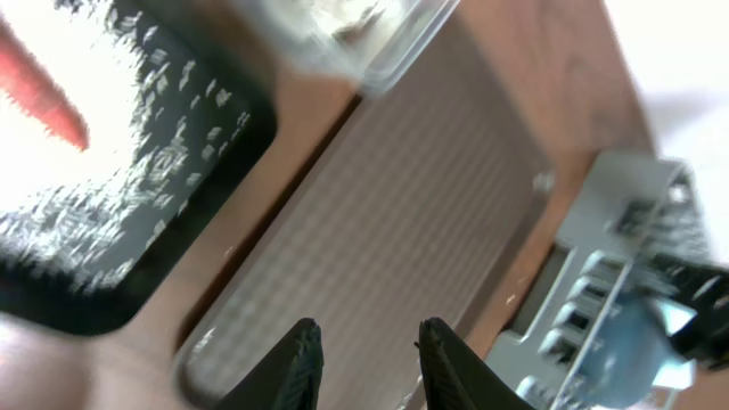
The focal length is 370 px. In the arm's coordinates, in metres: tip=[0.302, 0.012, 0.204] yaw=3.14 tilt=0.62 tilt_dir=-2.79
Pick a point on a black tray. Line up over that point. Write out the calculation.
Black tray: at (39, 296)
Where the gripper would land: (203, 191)
Error right in the image ≈ -0.100 m
Error up in the image ≈ -0.053 m
Image right, in the arm's axes = (cos(yaw), sin(yaw)) = (cos(3.14), sin(3.14)) = (-1.000, 0.002)
Image up, in the arm's axes = (-sin(yaw), cos(yaw)) = (-0.002, -1.000)
Move = error right × image right + error up × image up = -0.100 × (-1.000, 0.002) + (-0.053) × (-0.002, -1.000) = (0.100, 0.053) m
Target = tip + move = (0.302, 0.012) + (0.100, 0.053) = (0.402, 0.065) m
Distance to move = √(0.100² + 0.053²) = 0.113 m
Lined up to begin with (within 0.02 m)? 0.113 ≥ 0.02, so no
